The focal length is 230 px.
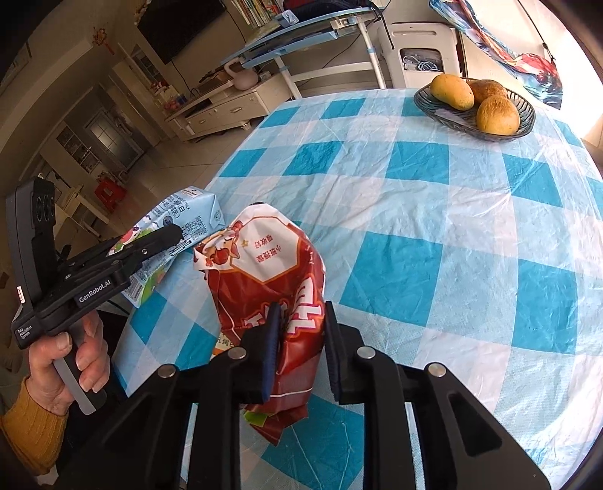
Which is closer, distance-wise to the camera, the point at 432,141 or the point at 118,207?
the point at 432,141

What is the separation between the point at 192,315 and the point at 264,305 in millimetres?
103

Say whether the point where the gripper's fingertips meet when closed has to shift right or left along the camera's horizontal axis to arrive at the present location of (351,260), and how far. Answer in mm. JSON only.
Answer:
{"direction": "right", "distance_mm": 31}

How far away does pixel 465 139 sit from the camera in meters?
0.161

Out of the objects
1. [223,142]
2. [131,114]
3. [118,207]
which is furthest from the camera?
[131,114]

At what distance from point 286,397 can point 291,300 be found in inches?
1.87

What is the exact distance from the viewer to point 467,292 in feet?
0.348

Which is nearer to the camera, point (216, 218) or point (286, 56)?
point (216, 218)

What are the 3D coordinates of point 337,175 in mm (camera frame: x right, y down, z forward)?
(32, -70, 200)

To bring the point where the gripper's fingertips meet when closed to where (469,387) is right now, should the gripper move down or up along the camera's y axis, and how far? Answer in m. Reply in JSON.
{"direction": "down", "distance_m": 0.031}

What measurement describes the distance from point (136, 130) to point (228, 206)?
499.2 centimetres

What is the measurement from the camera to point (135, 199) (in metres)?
2.073

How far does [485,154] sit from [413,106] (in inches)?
4.73

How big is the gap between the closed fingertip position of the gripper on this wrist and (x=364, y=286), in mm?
41

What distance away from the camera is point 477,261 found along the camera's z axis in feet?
0.365

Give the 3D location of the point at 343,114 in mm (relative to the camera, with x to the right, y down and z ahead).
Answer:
(54, -176, 256)

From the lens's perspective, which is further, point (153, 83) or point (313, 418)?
point (153, 83)

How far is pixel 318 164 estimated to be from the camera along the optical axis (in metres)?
0.219

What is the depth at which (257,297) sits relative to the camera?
11.7cm

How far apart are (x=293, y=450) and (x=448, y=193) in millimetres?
199

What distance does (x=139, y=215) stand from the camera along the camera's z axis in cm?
168.9

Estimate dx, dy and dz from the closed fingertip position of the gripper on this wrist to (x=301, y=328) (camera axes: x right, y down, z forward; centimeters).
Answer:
(-0.1, -0.5, -3.6)

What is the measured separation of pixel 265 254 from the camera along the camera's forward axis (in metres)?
0.117

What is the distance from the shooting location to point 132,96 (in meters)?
2.427

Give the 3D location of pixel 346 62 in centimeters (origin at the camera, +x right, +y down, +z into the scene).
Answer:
(26.5, -112.9, 101.7)

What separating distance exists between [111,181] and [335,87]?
3.222 m

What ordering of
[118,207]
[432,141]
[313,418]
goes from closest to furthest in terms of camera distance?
[313,418], [432,141], [118,207]
